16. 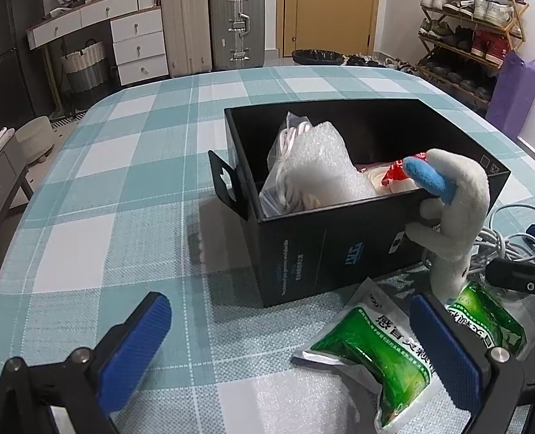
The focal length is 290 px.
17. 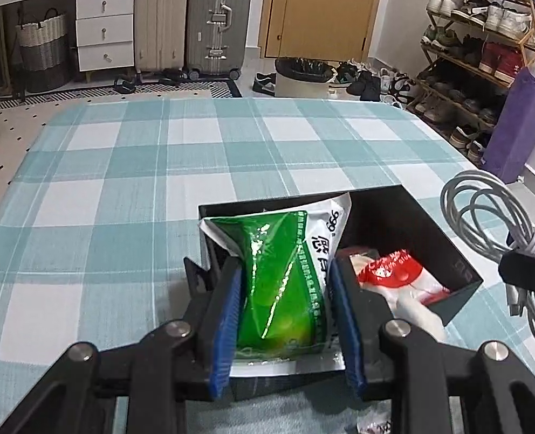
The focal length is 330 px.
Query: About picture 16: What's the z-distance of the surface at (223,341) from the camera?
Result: The surface at (223,341) sits about 0.148 m away.
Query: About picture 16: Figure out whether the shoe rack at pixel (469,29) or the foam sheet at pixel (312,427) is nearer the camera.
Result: The foam sheet, by the look of it.
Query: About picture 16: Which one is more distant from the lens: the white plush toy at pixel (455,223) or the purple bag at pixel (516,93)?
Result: The purple bag is farther.
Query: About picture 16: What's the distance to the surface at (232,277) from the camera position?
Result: 0.179 m from the camera.
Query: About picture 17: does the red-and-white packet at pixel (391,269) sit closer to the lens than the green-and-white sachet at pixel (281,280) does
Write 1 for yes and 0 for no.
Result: 0
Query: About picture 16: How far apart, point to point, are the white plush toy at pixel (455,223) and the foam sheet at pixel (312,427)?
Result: It comes to 0.121 m.
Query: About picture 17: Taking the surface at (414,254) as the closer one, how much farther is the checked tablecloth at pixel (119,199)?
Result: 0.069 m.
